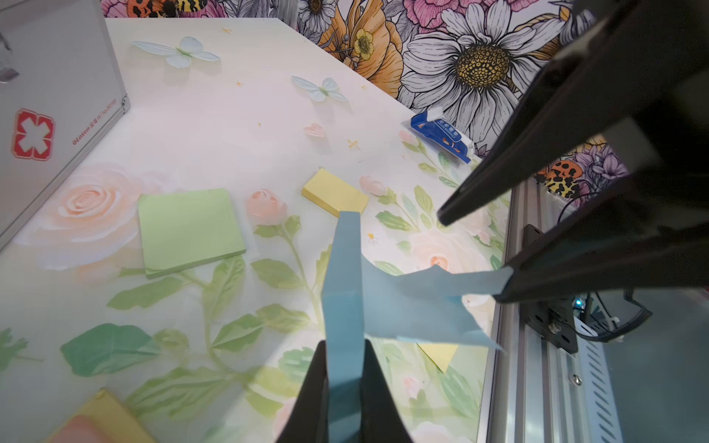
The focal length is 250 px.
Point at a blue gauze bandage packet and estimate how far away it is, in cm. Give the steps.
Pixel: (429, 123)
Opposite edges: (419, 113), (471, 146)
Span in the image = √((471 - 419)² + (146 - 113)²) = 62 px
True span ≈ 12.2 cm
Distance = focal length · true span / span in the image = 250 · 12.2 / 62 = 49.2 cm
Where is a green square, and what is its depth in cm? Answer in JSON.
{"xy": [190, 233], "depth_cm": 23.3}
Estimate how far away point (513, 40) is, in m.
0.50
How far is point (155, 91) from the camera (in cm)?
33.8
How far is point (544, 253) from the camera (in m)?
0.10
